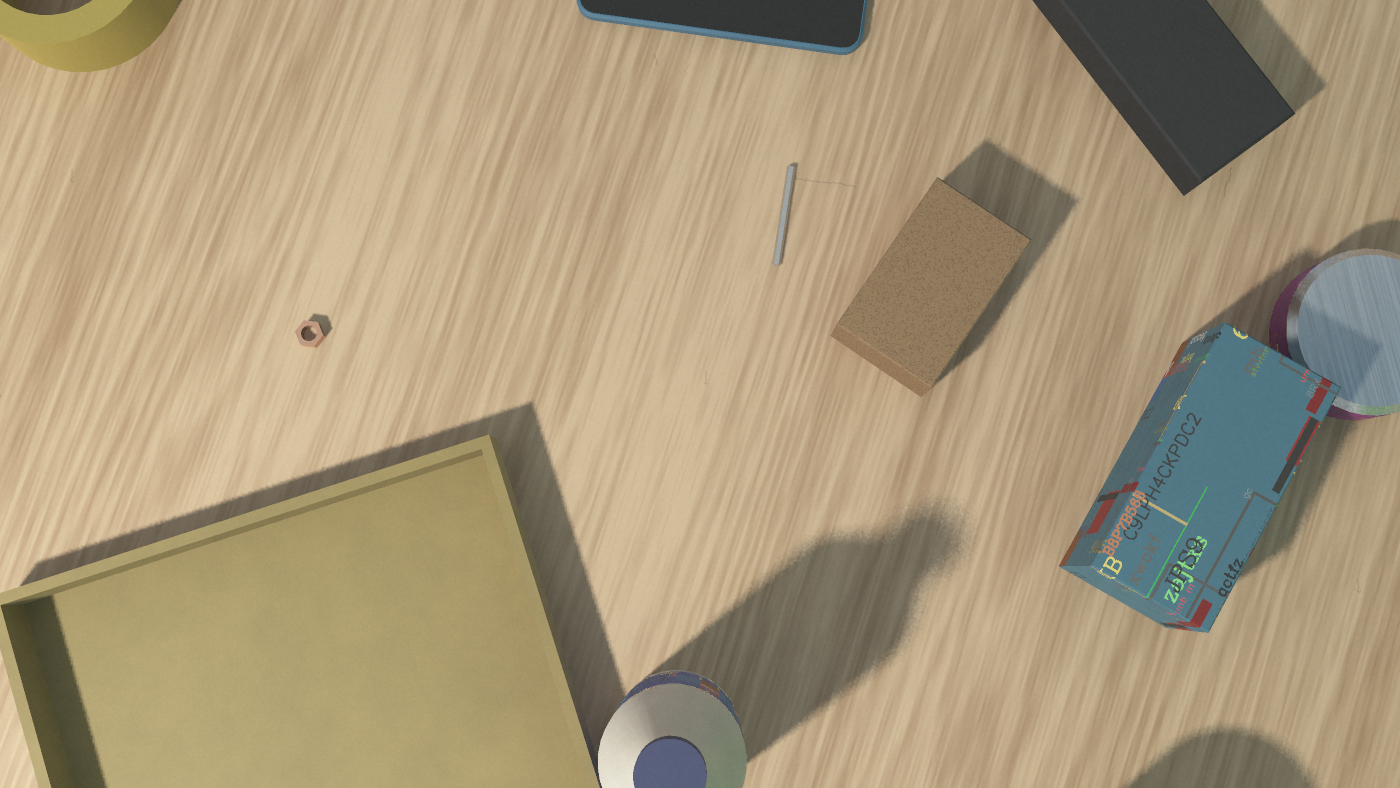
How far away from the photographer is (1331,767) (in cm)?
84.0

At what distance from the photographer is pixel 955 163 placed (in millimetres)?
874

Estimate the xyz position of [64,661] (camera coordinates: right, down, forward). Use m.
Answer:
(-0.324, 0.137, 0.844)

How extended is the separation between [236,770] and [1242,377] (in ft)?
1.75

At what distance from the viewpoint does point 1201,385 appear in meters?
0.79

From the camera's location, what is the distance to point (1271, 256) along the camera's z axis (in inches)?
34.19

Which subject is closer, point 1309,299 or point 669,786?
point 669,786

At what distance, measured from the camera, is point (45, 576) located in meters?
0.85

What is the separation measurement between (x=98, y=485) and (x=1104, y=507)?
1.687ft

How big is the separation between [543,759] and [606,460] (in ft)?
0.51

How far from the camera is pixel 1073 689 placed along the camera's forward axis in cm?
84.5

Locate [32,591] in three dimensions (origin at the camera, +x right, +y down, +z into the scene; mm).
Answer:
(-331, 98, 820)

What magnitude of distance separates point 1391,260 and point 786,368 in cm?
30.9

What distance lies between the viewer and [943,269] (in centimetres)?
82.5

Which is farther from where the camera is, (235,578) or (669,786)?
(235,578)

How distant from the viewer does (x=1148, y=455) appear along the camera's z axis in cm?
79.1

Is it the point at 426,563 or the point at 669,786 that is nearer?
the point at 669,786
